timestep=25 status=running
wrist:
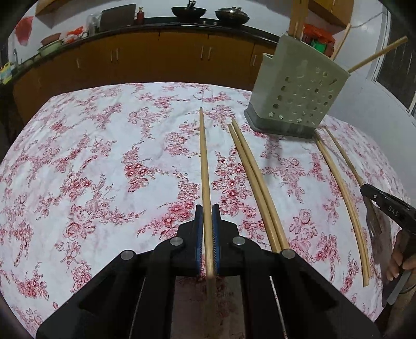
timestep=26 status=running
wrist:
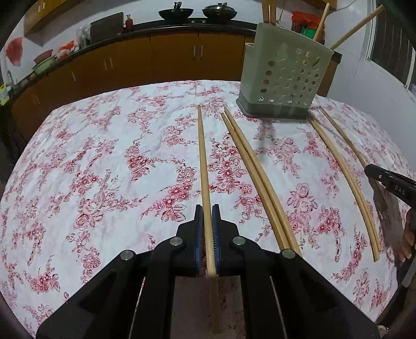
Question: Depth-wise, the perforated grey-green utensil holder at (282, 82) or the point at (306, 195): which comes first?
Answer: The point at (306, 195)

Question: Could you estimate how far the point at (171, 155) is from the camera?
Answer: About 17.0 centimeters

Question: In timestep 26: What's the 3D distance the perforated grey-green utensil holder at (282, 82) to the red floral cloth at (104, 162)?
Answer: About 25.6 centimeters

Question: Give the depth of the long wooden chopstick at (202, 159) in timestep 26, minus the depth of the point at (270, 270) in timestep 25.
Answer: 10.3 centimeters

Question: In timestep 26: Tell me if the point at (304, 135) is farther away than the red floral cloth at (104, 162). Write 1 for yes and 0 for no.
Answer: 1

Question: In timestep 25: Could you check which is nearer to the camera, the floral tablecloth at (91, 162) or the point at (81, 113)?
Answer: The floral tablecloth at (91, 162)

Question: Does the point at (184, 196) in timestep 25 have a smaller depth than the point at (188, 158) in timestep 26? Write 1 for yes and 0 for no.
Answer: 1

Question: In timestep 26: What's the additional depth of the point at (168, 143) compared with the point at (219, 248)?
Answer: About 10.8 centimeters

